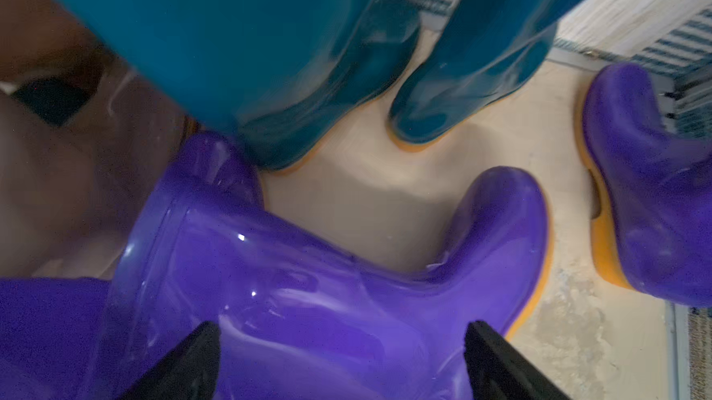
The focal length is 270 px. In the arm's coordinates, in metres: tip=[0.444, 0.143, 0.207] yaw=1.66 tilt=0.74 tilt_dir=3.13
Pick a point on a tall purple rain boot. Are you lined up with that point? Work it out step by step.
Tall purple rain boot: pixel (664, 224)
Where the gripper would land, going straight down: (334, 311)
Offset right in the image ≈ 0.290 m
Offset up in the image ≈ 0.059 m
Image right, in the arm's axes = (cos(yaw), sin(yaw)) = (cos(1.66), sin(1.66)) = (-0.089, 0.996)
Image up, in the arm's axes = (-sin(yaw), cos(yaw)) = (-0.996, -0.089)
Move = offset right × image right + offset up × image up = 0.290 × (-0.089, 0.996) + 0.059 × (-0.996, -0.089) = (-0.085, 0.284) m
New position = tip + move = (0.444, 0.143) + (-0.085, 0.284) = (0.359, 0.427) m
Length of the move = √((-0.085)² + 0.284²) = 0.296 m
Lined up (within 0.02 m)? 0.296 ≥ 0.02, so no
